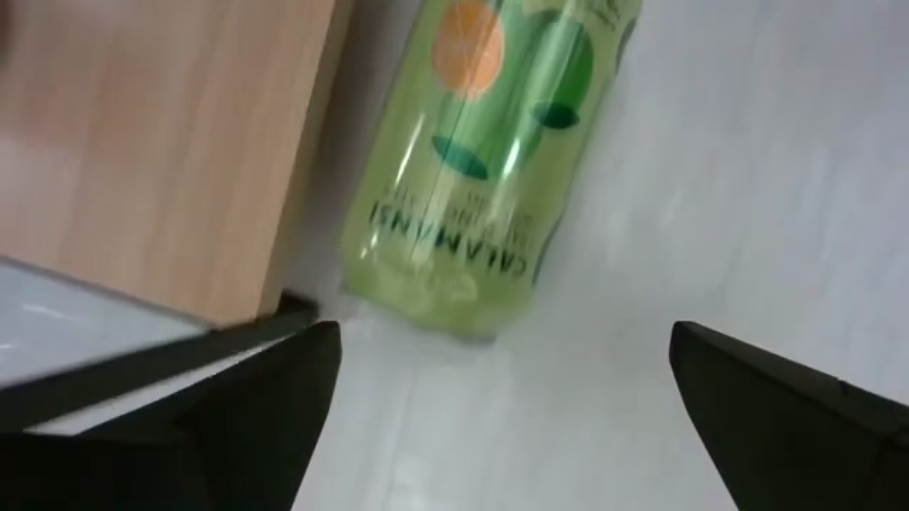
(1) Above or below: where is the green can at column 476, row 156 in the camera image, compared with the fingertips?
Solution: above
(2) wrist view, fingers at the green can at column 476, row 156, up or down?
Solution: up
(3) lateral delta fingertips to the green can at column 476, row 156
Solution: 0.6 centimeters left
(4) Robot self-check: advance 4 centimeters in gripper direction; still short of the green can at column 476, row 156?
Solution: no
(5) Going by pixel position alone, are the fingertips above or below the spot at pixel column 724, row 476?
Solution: above
